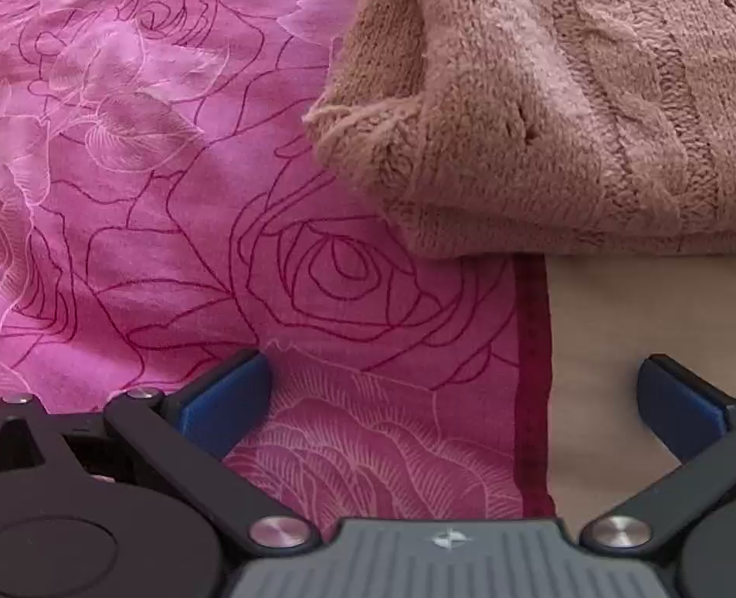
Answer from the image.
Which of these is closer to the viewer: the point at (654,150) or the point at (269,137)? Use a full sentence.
Comparing how far the point at (654,150) and the point at (269,137) are from the camera, the nearer is the point at (654,150).

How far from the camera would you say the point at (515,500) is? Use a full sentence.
The picture puts the point at (515,500) at a depth of 13.0 centimeters.

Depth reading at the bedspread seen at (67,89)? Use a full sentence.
From the viewpoint of this photo, the bedspread seen at (67,89) is 20.3 centimeters away.

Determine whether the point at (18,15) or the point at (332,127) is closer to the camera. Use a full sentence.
When the point at (18,15) and the point at (332,127) are compared by distance to the camera, the closer is the point at (332,127).

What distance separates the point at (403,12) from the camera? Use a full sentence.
Looking through the camera, the point at (403,12) is about 13.8 centimeters away.

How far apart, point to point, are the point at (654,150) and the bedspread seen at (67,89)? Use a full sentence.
distance from the point at (654,150) to the bedspread seen at (67,89) is roughly 21.6 centimeters

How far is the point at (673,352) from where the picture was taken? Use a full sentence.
The range from the camera to the point at (673,352) is 13.3 centimeters.

